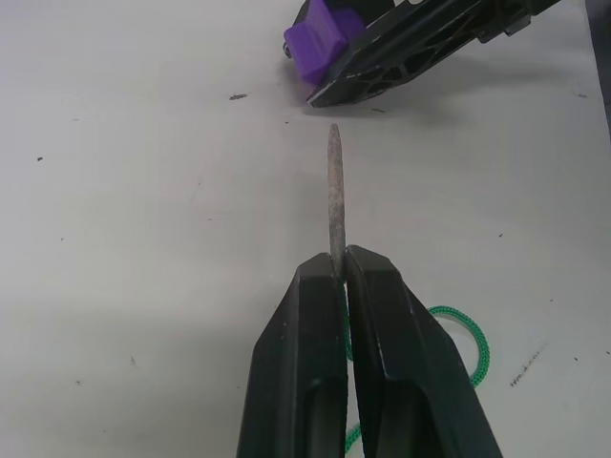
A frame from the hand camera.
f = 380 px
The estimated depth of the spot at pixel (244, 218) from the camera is six inches.
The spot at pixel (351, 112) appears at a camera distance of seven inches.
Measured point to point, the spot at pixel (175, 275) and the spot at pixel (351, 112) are four inches apart.
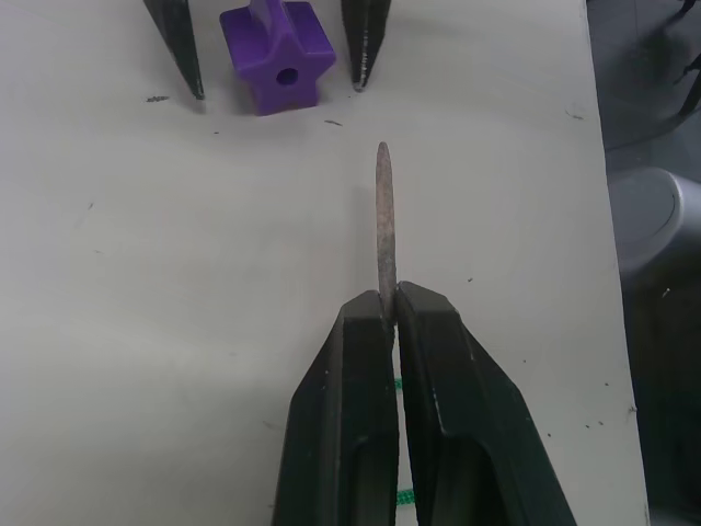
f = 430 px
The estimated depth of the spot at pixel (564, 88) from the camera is seven inches.
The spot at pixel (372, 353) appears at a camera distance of three inches.
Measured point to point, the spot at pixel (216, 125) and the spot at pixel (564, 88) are six inches apart.
